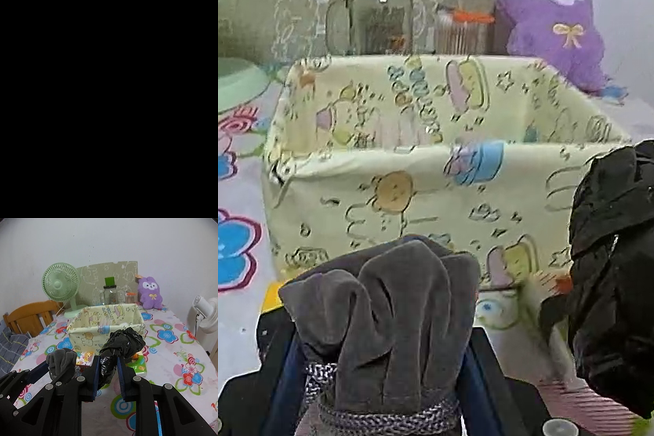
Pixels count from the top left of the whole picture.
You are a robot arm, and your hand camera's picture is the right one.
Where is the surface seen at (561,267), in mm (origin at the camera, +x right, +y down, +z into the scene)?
(75, 29, 279)

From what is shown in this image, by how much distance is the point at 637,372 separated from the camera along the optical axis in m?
0.12

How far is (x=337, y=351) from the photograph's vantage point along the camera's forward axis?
106 millimetres

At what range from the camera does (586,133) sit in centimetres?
28.6

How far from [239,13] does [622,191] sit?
2.017ft

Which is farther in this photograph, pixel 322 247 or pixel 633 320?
pixel 322 247

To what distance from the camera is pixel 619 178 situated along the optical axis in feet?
0.49

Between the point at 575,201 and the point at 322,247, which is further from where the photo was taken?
the point at 322,247

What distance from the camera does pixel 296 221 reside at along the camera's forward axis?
22.5 cm

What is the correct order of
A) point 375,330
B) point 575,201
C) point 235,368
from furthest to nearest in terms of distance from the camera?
point 235,368, point 575,201, point 375,330

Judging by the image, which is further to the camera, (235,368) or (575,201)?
(235,368)

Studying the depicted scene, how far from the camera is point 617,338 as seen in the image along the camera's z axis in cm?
12.0

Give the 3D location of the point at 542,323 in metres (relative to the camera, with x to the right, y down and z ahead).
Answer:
(0.058, 0.056, 0.250)

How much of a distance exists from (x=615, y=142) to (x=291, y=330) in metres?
0.20

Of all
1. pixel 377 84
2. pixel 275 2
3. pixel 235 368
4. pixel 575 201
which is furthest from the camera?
pixel 275 2

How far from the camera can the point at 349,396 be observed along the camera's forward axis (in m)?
0.10

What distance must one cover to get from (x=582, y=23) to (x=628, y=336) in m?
0.55

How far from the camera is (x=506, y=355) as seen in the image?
0.25 metres

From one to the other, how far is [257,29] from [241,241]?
426 mm

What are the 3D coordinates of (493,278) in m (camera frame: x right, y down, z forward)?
(0.033, 0.034, 0.276)

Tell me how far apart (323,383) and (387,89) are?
0.28 m

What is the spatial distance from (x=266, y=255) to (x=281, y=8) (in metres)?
0.44

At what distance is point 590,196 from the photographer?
0.16m
